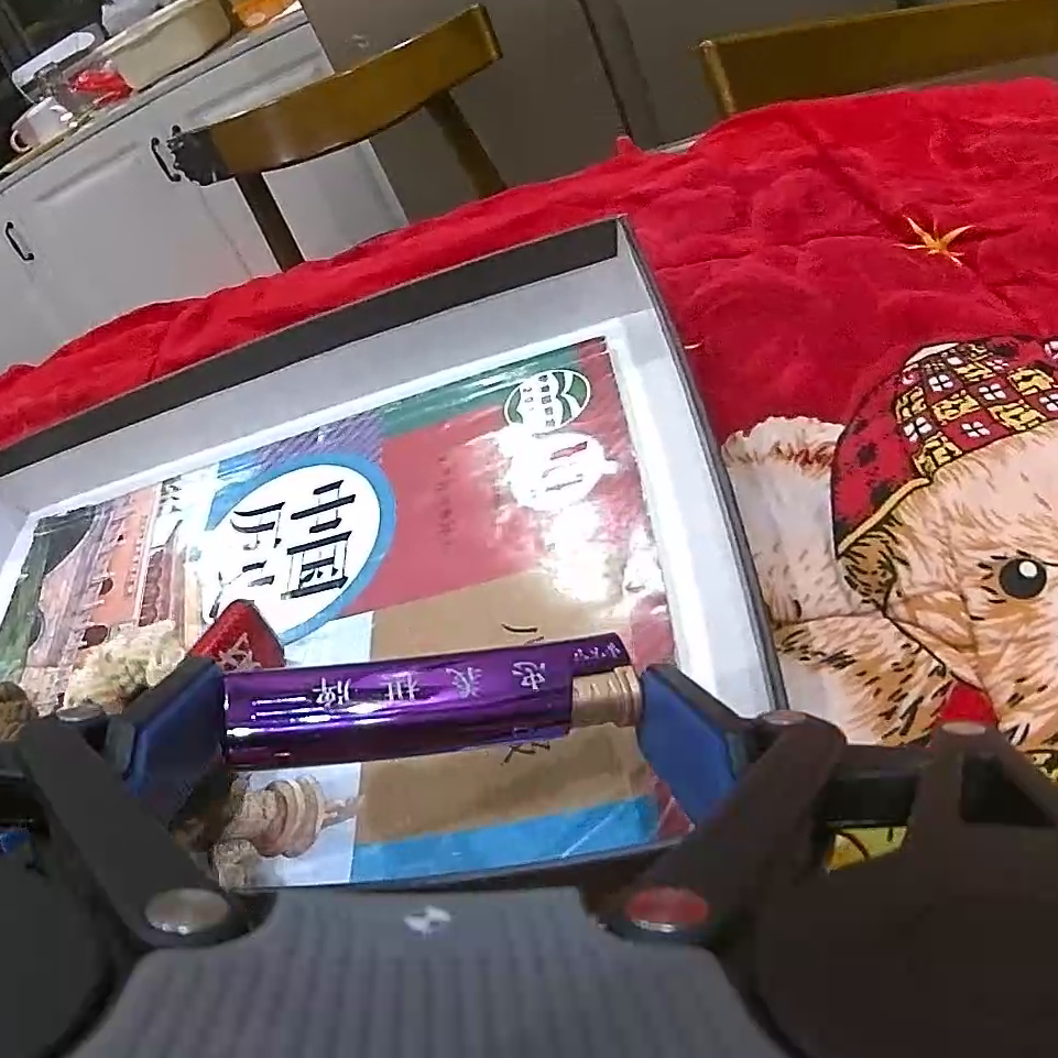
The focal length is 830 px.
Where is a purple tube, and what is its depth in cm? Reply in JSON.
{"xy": [429, 697], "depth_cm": 13.8}
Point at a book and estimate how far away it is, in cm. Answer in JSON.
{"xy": [495, 504], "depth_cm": 25.0}
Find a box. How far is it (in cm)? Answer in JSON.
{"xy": [716, 482], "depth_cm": 18.6}
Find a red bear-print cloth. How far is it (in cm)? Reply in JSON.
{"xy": [991, 493], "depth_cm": 17.7}
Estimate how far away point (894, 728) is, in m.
0.156
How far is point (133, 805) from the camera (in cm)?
7.2
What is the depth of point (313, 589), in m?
0.258
